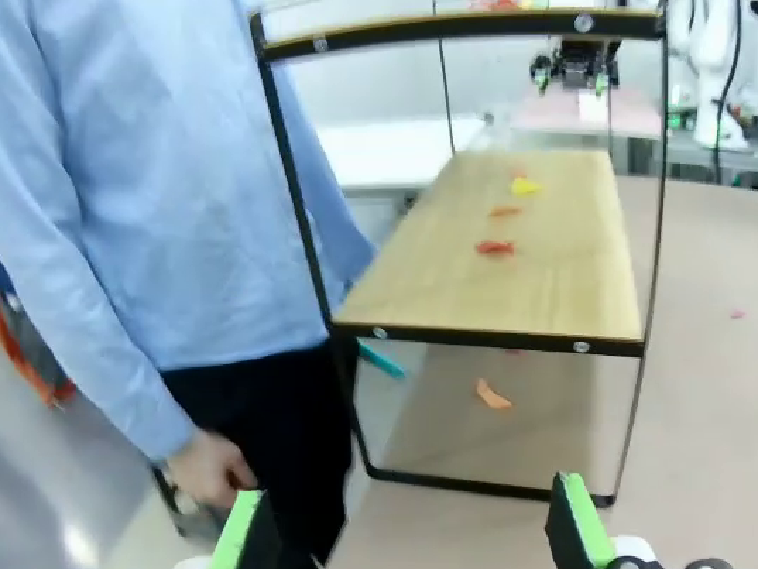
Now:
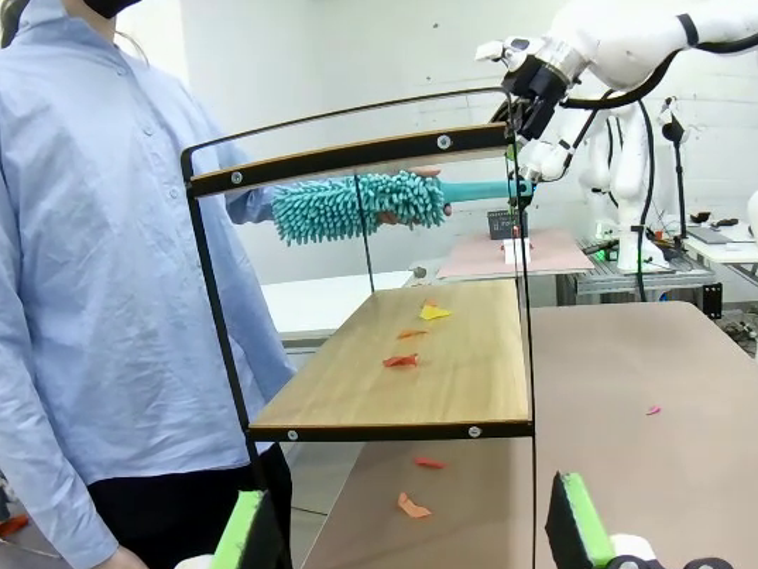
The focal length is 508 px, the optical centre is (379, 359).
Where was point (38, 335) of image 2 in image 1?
[90, 212]
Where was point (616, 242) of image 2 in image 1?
[693, 111]
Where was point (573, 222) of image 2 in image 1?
[646, 78]
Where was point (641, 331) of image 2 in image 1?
[726, 219]
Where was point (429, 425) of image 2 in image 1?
[534, 335]
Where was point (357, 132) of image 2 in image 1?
out of view
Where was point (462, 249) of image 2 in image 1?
[533, 95]
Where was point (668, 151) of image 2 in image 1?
[754, 27]
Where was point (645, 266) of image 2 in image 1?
[723, 142]
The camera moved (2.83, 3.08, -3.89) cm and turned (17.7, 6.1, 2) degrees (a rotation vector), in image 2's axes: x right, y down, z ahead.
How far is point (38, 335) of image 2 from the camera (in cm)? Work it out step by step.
Match in image 1: (90, 212)
Lens distortion: too large to triangulate
Depth by eye ≈ 44.9 cm
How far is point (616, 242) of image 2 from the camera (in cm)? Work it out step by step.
Match in image 1: (693, 111)
Lens distortion: too large to triangulate
Depth by eye ≈ 215.6 cm
